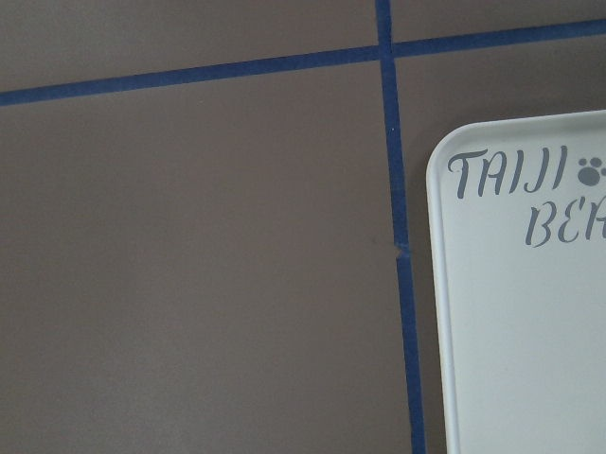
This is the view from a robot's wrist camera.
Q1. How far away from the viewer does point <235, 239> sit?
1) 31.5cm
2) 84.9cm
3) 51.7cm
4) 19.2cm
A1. 1

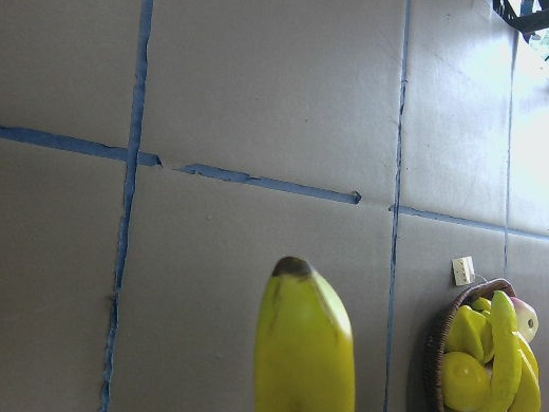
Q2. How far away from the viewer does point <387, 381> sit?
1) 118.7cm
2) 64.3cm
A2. 2

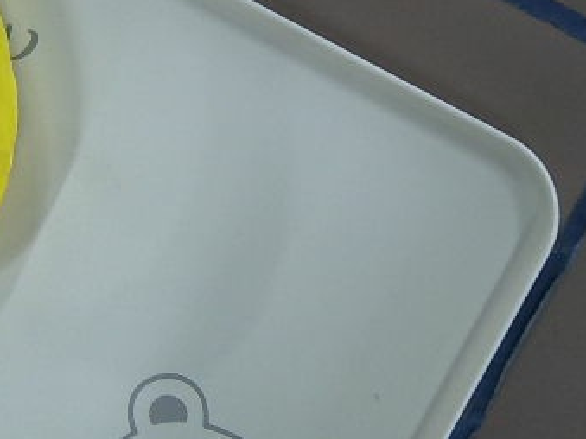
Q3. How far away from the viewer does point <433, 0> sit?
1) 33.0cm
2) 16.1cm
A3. 1

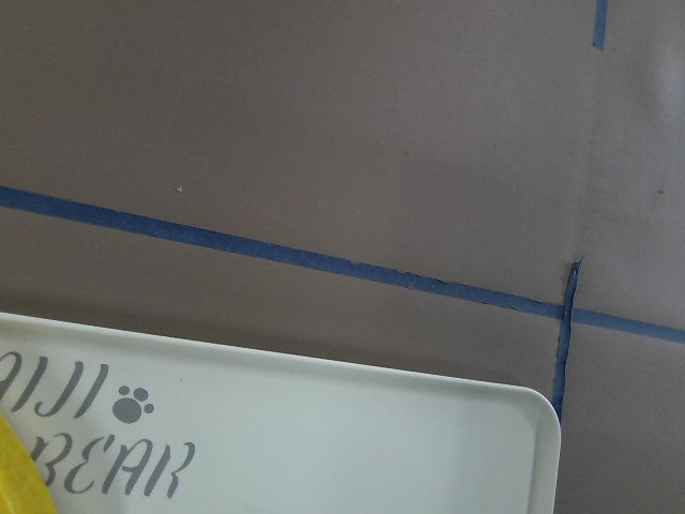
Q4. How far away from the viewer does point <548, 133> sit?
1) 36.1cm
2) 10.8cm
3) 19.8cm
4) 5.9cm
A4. 1

